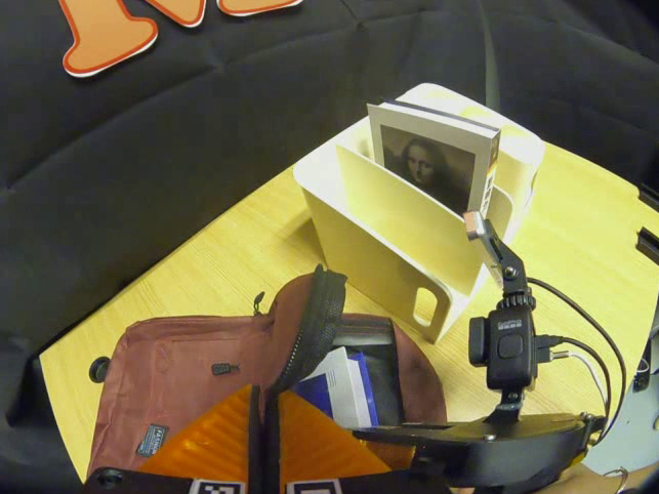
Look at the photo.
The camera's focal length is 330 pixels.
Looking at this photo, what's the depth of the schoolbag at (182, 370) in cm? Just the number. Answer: 31.6
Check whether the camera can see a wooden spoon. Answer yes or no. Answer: no
